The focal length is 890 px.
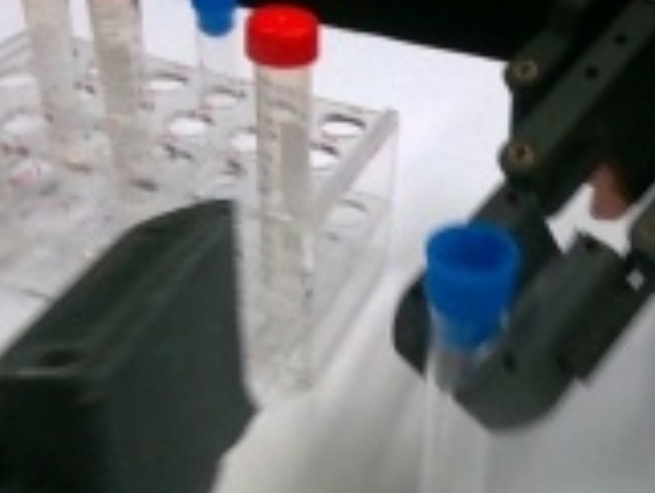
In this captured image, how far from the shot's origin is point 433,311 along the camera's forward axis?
0.532ft

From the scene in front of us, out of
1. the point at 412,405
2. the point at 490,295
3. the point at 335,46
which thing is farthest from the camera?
the point at 335,46

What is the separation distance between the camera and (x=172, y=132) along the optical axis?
322 mm

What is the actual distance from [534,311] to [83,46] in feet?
0.868

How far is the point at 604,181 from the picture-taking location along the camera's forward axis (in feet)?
0.681

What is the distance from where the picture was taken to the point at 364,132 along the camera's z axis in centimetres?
31.6

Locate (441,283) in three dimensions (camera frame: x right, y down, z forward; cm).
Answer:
(2.1, 0.7, 15.7)

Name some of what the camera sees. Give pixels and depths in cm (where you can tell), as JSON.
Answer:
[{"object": "clear plastic rack", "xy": [148, 177]}, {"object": "blue-capped tube", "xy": [469, 352], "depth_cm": 16.1}]

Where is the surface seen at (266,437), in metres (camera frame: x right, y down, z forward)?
(-0.019, 0.063, 0.298)

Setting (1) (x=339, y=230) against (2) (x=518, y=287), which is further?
(1) (x=339, y=230)

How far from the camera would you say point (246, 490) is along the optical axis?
0.281 metres

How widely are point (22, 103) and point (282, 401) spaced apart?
139mm

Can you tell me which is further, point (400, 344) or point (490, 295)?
point (400, 344)

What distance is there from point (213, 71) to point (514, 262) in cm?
21.1

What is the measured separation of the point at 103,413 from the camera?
0.237ft

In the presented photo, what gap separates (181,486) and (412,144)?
1.238 feet

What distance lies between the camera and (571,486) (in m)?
0.283

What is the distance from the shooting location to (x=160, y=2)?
1.908 feet
